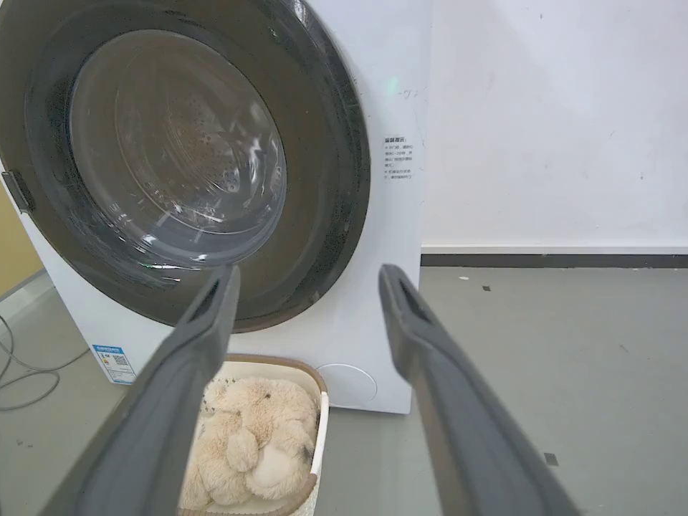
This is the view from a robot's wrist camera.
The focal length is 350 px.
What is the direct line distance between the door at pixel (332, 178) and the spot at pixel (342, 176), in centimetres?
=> 1.4 cm
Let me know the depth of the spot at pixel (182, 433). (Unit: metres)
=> I'd say 0.066 m.
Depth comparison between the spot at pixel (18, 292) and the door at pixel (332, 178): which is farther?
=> Farther: the spot at pixel (18, 292)
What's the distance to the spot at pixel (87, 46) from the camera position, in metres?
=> Estimated at 0.356 m.
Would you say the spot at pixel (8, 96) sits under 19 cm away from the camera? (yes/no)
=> no
